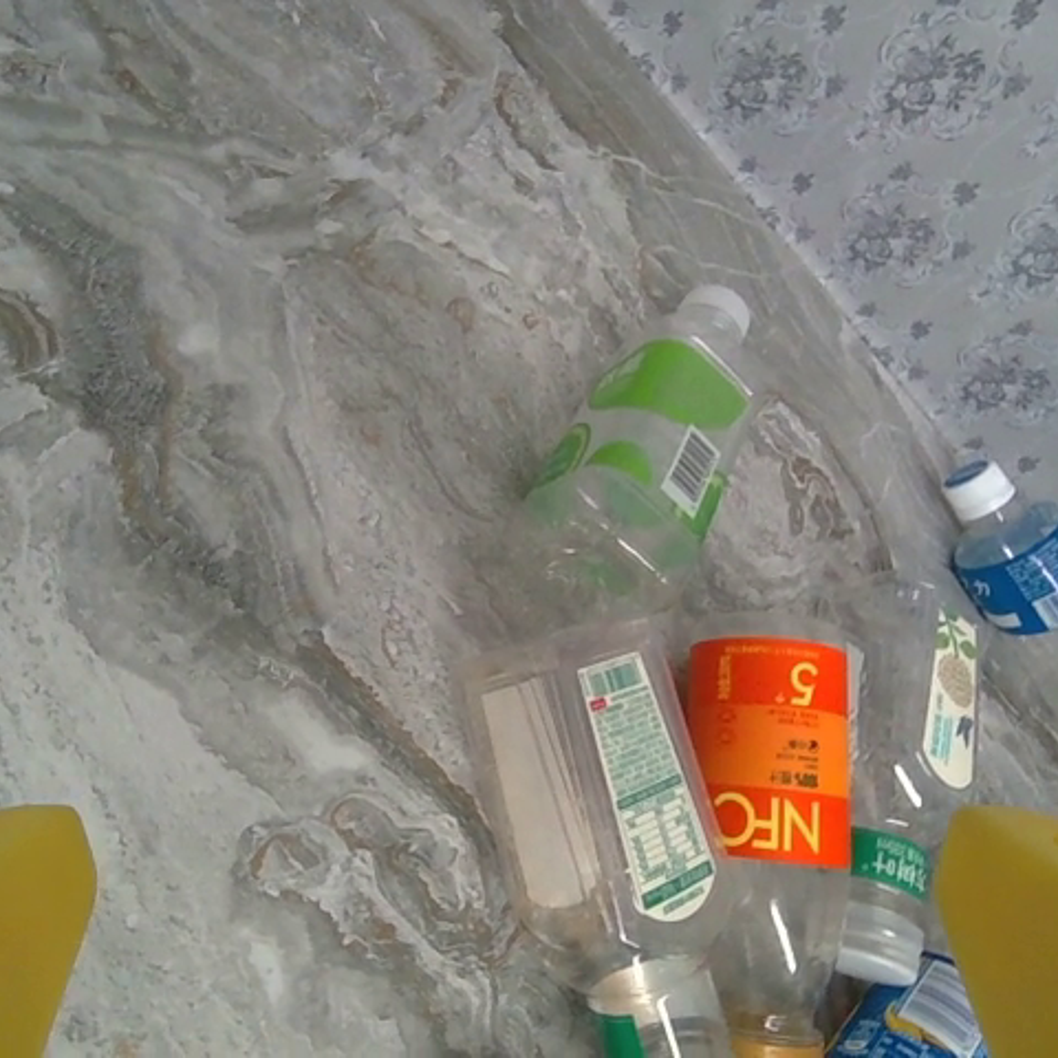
Suppose the orange NFC bottle near (x=770, y=688) gets flicked horizontally so it leaves the picture as soon as possible. Does it go right or left? -> right
If rows were numbered upward starting from the bottom edge, which of the white-labelled bottle near (x=624, y=887) or the orange NFC bottle near (x=770, y=688) would be in a lower-numbered row? -> the white-labelled bottle
